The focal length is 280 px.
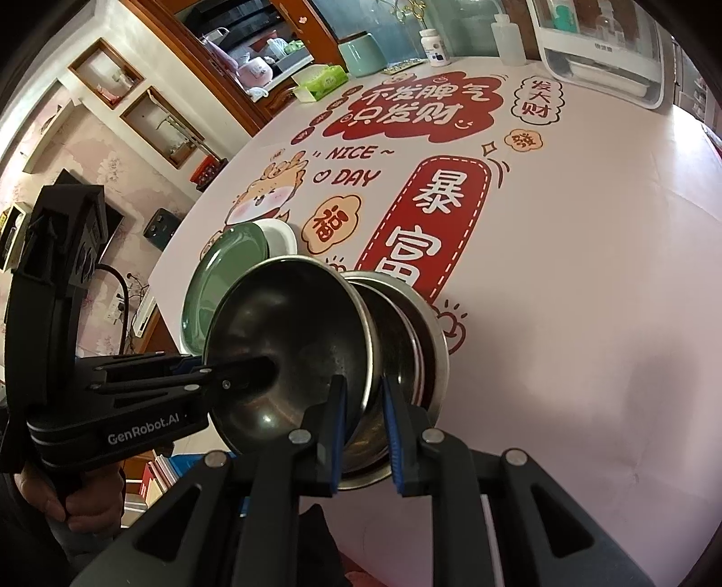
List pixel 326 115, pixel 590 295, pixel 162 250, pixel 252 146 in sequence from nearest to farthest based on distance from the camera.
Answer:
1. pixel 590 295
2. pixel 326 115
3. pixel 252 146
4. pixel 162 250

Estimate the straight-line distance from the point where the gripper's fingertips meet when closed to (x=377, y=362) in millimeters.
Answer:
27

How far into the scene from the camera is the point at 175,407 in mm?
84

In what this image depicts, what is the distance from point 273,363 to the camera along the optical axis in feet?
0.546

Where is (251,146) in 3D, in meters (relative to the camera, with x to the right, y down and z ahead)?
(-0.313, -0.461, 0.630)

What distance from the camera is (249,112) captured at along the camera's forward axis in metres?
1.125

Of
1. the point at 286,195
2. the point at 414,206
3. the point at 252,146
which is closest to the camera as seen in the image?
the point at 414,206

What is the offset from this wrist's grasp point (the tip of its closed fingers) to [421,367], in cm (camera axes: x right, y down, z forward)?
(3.1, -0.5, 1.7)

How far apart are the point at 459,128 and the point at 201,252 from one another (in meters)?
0.495

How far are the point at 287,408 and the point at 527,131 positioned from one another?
15.85 inches

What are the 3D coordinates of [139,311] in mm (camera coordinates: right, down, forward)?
(-1487, 3, 1394)

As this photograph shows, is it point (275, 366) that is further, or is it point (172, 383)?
point (275, 366)

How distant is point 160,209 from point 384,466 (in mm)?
1892

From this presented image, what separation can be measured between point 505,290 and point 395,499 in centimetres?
18.1

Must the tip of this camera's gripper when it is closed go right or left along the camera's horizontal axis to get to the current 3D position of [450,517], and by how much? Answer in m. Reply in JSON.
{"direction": "right", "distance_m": 0.019}

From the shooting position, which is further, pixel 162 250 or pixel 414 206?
pixel 162 250

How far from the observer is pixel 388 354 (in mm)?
145

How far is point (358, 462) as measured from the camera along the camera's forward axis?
5.23 inches

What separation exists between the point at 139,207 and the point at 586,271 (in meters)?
2.071

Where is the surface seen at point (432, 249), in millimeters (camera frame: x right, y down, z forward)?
(64, -56, 242)

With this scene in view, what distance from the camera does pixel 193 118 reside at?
3.987ft

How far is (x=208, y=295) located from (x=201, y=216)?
35.5 centimetres

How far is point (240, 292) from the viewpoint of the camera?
157 millimetres

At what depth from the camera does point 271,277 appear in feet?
0.506

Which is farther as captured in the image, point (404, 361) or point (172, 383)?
point (404, 361)

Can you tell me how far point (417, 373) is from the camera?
145mm

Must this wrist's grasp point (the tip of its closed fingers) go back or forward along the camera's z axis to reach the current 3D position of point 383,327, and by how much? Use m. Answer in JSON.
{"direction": "forward", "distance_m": 0.024}
